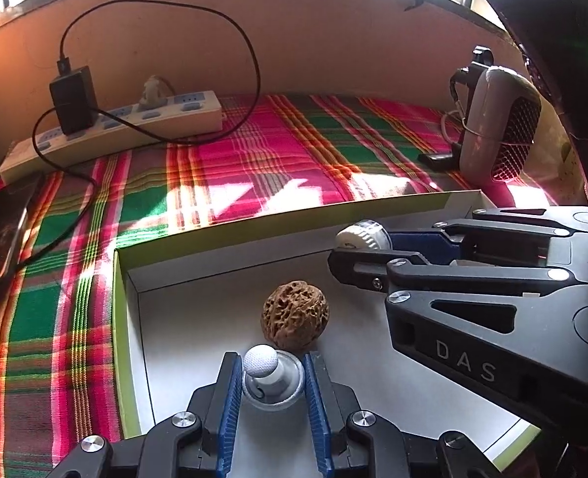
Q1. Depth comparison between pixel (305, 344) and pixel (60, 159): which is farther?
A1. pixel (60, 159)

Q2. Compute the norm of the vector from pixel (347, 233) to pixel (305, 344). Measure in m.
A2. 0.058

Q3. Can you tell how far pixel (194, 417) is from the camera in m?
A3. 0.070

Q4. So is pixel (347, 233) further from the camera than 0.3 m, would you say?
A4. No

